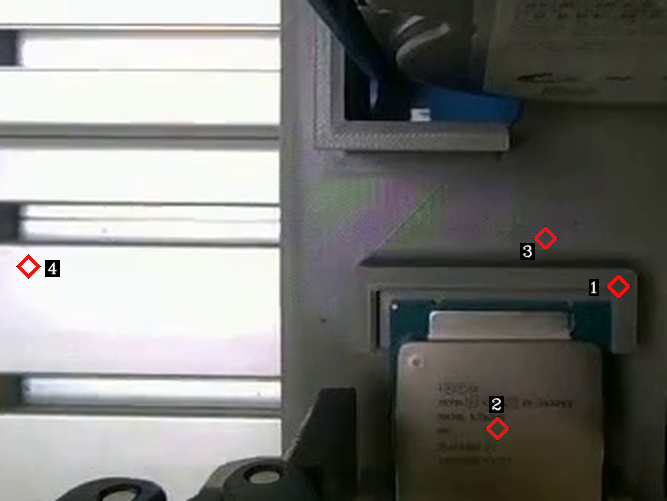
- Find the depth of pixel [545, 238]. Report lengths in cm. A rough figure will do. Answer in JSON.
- {"answer_cm": 17}
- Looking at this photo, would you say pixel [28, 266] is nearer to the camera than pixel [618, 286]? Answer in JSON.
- {"answer": false}
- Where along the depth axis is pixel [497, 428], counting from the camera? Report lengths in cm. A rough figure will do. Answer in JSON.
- {"answer_cm": 16}
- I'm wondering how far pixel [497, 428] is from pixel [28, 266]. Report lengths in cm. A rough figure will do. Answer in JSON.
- {"answer_cm": 11}
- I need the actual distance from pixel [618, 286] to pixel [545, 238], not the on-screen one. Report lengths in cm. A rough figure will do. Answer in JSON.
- {"answer_cm": 2}
